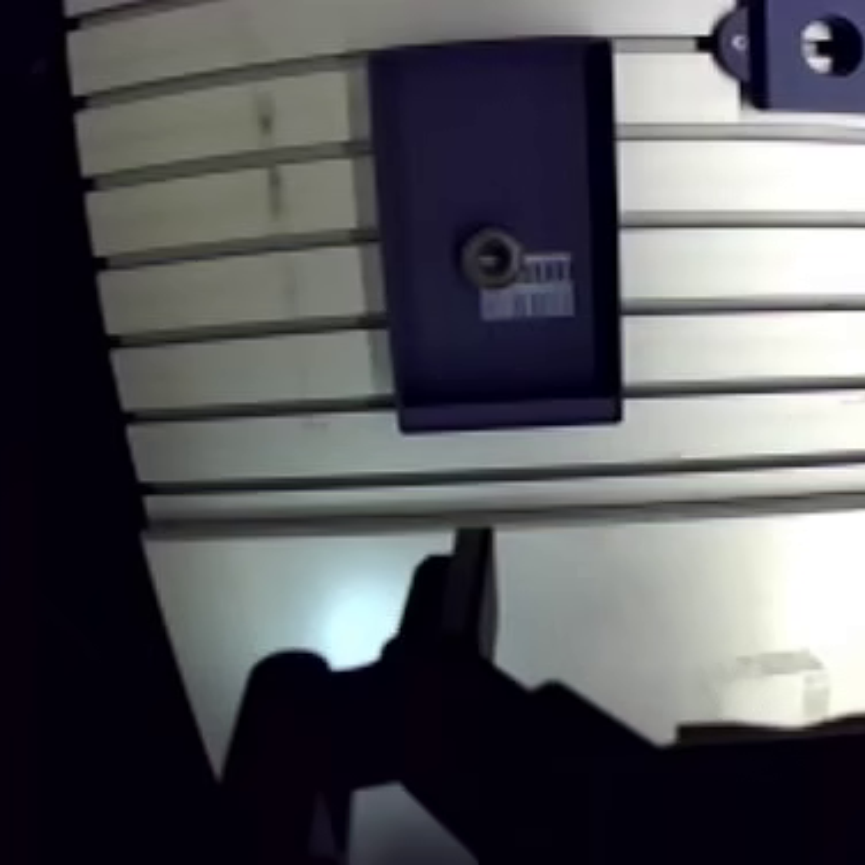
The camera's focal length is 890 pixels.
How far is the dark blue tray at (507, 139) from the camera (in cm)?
47.3
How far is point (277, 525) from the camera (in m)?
0.539
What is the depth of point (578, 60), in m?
0.438
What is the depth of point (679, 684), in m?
0.589
